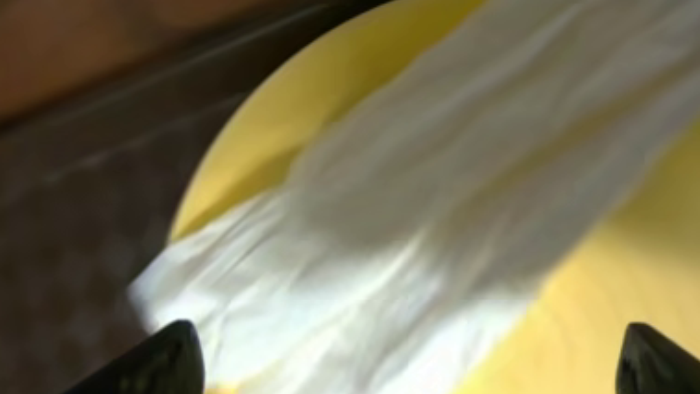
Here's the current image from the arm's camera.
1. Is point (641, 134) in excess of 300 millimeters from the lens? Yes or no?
No
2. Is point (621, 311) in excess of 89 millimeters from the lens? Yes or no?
Yes
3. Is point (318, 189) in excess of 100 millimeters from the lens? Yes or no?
Yes
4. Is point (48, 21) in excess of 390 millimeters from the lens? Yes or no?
No
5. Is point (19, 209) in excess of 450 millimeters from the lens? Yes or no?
No
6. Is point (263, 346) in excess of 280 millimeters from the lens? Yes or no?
No
